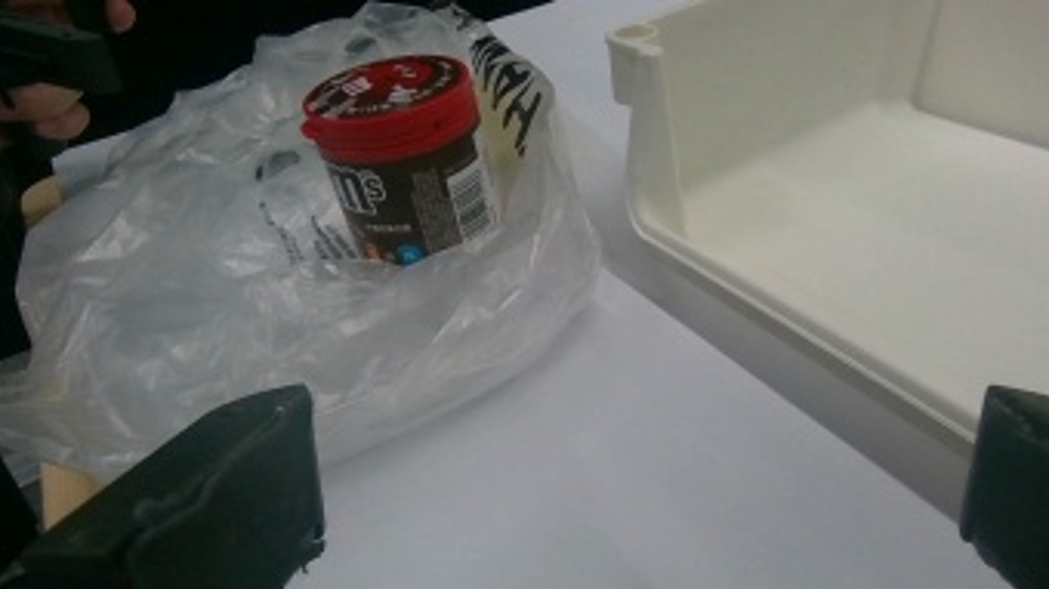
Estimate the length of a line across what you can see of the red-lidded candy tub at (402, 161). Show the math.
Physical span ≈ 5.7 cm
Opposite edges: (336, 183), (477, 129)
Apparent span = √((477 - 336)² + (183 - 129)²) = 151 px
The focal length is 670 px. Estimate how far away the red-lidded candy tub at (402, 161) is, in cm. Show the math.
Depth = focal length × physical span / apparent span = 670 × 5.7 / 151 = 25.3 cm
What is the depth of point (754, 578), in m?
0.17
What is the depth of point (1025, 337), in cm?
22.3
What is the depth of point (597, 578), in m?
0.18
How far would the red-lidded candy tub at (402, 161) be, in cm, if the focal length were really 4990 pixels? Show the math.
Depth = focal length × physical span / apparent span = 4990 × 5.7 / 151 = 188.4 cm
